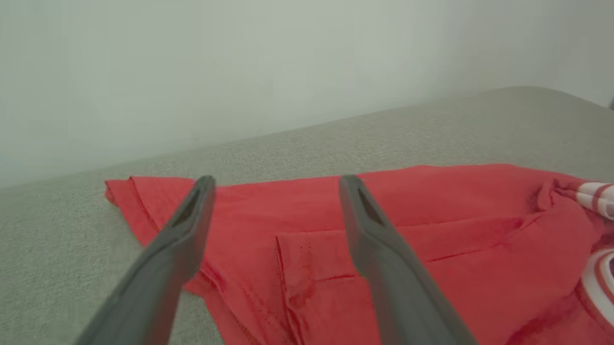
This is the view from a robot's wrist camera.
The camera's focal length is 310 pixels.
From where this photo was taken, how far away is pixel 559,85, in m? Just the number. 0.86
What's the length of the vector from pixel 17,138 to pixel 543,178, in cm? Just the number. 59
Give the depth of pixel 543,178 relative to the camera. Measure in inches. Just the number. 11
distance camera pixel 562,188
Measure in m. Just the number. 0.26
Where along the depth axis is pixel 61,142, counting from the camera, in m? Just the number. 0.40
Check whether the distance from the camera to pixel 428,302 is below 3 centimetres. no
